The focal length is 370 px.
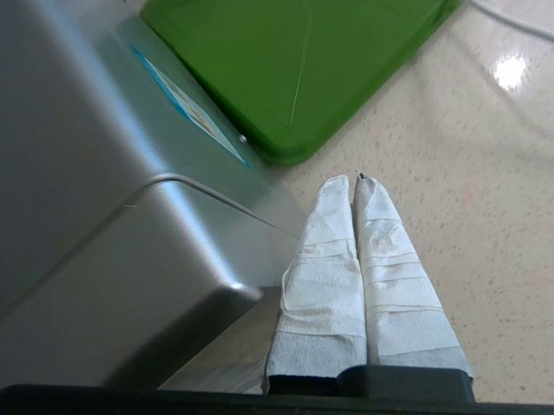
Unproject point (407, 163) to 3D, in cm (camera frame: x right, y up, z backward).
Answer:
(12.2, 4.1, -33.6)

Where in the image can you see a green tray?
(299, 63)

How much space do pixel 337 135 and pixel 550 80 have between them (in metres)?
0.195

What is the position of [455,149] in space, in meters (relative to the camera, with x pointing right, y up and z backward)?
(0.162, 0.053, -0.324)

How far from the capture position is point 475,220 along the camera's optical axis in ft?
1.014

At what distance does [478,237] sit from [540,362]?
11.0 cm

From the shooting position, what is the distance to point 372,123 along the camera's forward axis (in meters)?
0.354

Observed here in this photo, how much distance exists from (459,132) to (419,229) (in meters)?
0.097

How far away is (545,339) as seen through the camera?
278 millimetres

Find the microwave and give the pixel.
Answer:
(57, 173)

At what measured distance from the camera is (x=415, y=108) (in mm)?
343

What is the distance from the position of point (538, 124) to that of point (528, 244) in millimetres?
106

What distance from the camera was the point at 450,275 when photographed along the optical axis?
0.310 metres

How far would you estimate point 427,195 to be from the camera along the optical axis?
0.326 meters

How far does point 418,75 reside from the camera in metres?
0.347

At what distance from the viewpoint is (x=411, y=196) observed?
1.083 feet
